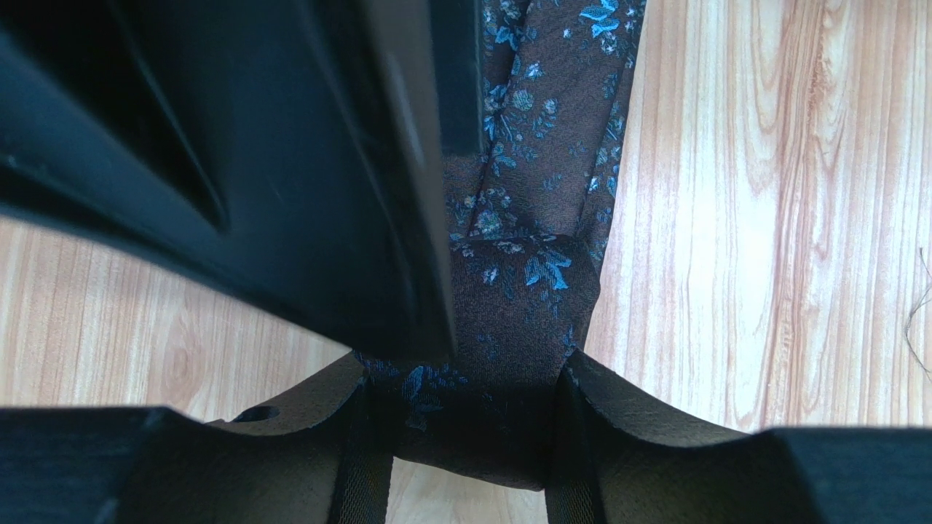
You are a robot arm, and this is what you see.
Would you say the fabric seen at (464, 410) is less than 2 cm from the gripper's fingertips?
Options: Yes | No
No
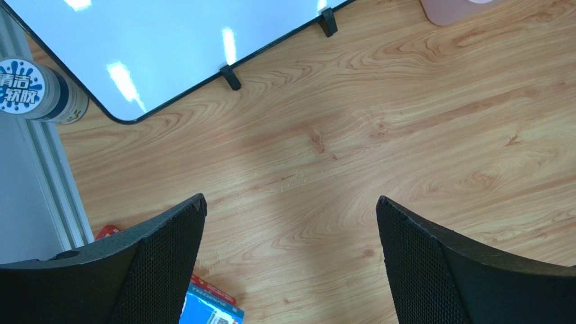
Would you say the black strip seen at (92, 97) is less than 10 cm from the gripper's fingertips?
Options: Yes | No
No
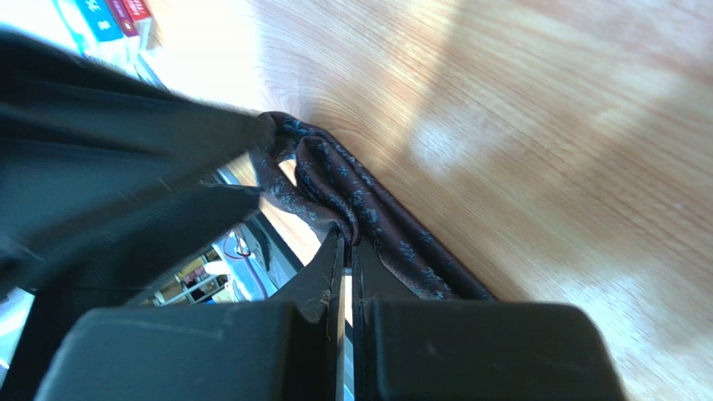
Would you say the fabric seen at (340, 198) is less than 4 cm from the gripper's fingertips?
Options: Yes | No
Yes
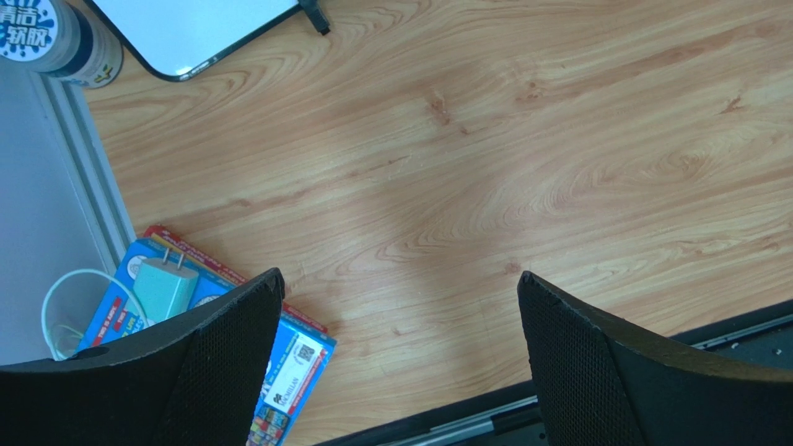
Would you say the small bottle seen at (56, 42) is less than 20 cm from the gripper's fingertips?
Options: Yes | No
No
